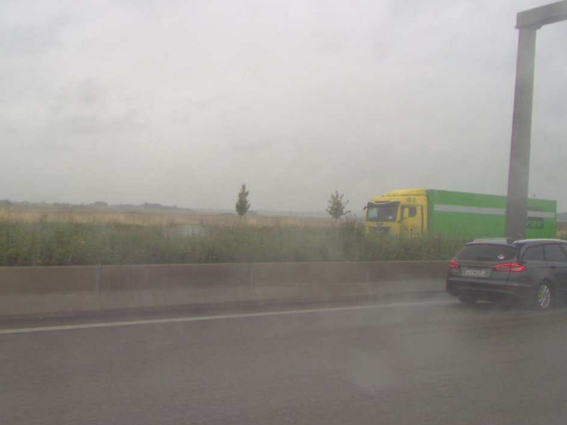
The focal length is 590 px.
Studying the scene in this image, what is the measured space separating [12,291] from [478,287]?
8525 mm

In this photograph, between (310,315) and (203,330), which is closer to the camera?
(203,330)

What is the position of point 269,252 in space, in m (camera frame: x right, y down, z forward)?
(-0.35, 0.86, 13.34)

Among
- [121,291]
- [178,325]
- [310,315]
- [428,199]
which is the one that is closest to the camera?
[178,325]

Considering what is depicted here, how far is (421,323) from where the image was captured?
11797 mm

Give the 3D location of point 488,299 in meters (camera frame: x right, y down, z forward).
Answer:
(3.78, 1.58, 11.90)

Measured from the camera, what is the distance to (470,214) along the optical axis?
3900 cm

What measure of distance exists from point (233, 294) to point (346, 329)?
366 cm

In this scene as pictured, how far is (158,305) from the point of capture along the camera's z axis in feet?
36.0

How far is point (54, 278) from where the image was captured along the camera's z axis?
32.3 ft

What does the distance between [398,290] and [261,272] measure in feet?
9.23

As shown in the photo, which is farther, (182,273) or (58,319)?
(182,273)

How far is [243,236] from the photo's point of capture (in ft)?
43.9

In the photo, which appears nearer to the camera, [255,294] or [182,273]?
[182,273]

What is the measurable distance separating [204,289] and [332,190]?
39.5m

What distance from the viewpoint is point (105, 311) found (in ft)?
33.8

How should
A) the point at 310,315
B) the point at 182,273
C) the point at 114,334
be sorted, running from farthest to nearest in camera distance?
the point at 182,273
the point at 310,315
the point at 114,334

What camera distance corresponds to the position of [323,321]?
964 cm

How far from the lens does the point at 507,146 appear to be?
20.8m

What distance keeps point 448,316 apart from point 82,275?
259 inches

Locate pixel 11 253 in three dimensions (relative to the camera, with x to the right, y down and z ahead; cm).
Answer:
(-486, 70, 999)

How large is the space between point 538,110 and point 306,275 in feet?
32.0

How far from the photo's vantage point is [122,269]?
10.7 metres
